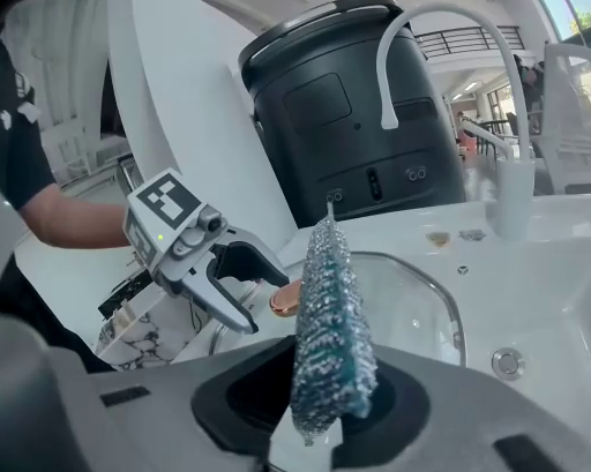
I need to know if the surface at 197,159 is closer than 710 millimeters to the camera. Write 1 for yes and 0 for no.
1
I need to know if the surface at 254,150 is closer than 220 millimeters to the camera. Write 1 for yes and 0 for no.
0
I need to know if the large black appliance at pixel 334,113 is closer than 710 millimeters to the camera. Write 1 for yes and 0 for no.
1
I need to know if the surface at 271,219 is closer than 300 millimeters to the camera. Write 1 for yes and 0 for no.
0
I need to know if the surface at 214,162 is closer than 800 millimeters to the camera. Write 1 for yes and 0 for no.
1
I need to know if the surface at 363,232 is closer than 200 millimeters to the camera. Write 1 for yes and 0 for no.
0
